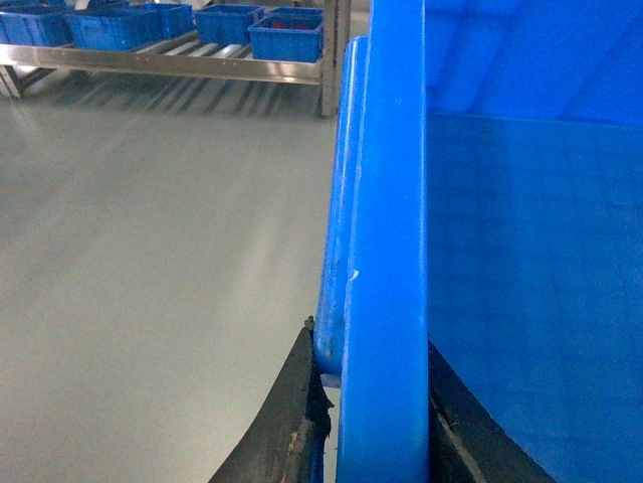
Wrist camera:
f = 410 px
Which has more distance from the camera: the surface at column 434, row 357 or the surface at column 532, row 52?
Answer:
the surface at column 532, row 52
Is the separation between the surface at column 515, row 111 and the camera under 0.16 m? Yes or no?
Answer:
no
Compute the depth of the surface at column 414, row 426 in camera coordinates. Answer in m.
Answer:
about 0.066 m
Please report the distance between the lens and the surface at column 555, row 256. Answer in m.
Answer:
about 0.254 m
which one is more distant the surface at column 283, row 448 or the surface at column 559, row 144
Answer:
the surface at column 559, row 144
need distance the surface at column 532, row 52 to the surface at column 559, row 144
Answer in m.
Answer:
about 0.073 m
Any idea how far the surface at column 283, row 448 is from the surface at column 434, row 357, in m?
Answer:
about 0.037 m
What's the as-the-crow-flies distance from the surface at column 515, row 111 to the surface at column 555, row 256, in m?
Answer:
about 0.106 m
